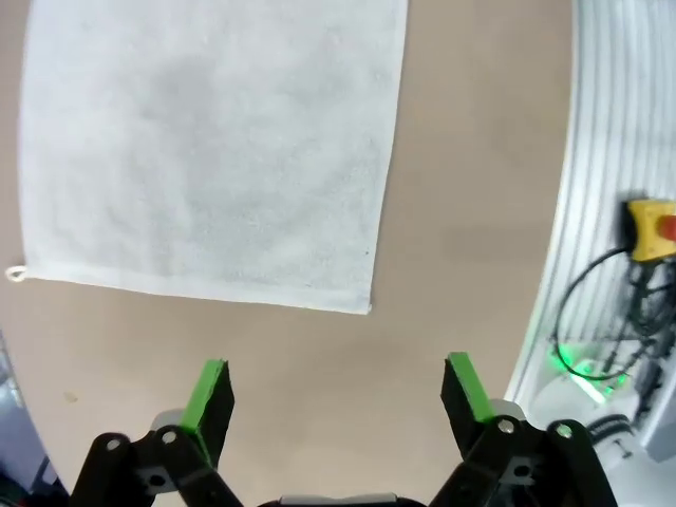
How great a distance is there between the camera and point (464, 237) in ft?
1.007

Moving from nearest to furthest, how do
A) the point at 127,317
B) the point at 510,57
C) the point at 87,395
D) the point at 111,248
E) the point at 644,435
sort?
the point at 510,57 < the point at 111,248 < the point at 127,317 < the point at 87,395 < the point at 644,435

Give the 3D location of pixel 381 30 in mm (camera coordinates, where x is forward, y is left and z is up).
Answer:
(254, -34, 175)

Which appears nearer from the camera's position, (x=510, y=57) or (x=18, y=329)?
(x=510, y=57)

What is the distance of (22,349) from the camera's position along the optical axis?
0.345m

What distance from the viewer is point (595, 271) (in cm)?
46.5

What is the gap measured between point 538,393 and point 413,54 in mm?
516

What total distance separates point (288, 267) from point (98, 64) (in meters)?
0.248

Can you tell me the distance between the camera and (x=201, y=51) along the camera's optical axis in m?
0.257

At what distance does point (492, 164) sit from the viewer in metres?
0.288

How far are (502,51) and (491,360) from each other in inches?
11.09

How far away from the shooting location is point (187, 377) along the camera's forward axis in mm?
350

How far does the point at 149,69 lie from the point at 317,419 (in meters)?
0.360

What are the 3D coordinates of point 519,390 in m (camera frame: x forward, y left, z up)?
(0.526, -0.283, -0.201)

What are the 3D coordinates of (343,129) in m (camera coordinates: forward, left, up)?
(0.280, -0.005, 0.099)

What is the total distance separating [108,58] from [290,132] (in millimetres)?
179

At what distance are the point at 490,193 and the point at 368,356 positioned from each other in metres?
0.179

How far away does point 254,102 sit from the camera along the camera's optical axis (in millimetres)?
272

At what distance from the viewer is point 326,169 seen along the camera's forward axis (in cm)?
28.9

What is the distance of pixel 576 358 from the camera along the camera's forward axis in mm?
496

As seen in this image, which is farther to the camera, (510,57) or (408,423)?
(408,423)

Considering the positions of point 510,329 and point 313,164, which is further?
point 510,329

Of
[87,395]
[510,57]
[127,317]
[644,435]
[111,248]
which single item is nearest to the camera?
[510,57]
